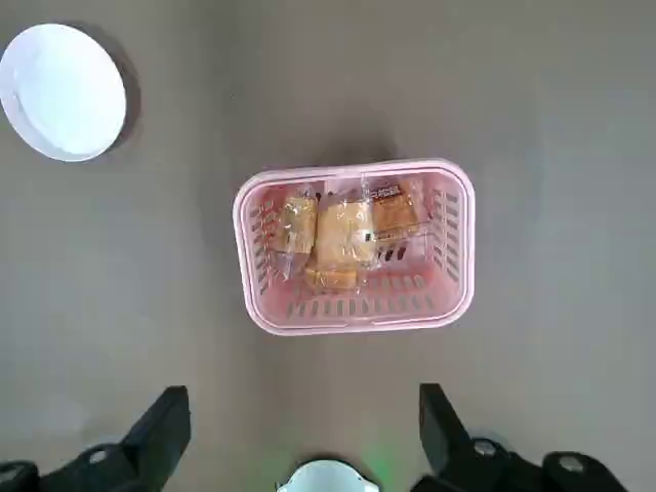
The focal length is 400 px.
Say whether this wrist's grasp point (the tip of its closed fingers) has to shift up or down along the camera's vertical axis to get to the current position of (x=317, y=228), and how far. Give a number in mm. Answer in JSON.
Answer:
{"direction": "up", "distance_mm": 81}

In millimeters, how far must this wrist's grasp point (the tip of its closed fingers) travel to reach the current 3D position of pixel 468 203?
339

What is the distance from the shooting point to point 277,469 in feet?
2.389

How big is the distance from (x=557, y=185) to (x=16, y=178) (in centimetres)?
82.4

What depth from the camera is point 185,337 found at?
671 millimetres

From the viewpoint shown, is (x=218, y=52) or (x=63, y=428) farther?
(x=63, y=428)

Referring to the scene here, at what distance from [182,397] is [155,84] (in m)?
0.562

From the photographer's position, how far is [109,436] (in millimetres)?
729

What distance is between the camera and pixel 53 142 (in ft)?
1.965

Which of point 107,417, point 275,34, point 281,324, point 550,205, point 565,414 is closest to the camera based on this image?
point 281,324

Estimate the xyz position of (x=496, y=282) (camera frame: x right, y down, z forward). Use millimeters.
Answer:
(261, 54, 617)

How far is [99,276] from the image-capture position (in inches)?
25.57

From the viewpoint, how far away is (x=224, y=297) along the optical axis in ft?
2.131

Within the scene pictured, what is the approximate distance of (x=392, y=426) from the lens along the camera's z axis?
692mm

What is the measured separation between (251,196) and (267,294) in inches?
5.68

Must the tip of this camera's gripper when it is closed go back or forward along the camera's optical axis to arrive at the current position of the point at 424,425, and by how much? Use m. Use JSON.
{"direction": "back", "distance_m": 0.024}

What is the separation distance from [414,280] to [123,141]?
48.3 cm

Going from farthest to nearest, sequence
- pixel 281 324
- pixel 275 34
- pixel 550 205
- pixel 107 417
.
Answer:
pixel 107 417
pixel 550 205
pixel 275 34
pixel 281 324

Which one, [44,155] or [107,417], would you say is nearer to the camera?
[44,155]

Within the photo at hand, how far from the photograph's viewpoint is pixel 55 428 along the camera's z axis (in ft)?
2.397

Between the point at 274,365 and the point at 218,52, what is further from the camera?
the point at 274,365

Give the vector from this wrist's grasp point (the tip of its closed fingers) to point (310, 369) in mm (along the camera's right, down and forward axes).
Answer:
(-24, 152, 518)

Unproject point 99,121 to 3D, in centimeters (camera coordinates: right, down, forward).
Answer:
(-34.2, -18.9, 58.7)

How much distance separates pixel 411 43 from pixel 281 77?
185mm

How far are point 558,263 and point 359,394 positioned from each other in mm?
383

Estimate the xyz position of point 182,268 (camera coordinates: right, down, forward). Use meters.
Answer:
(-0.236, 0.033, 0.640)

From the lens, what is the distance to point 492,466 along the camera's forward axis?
0.090m
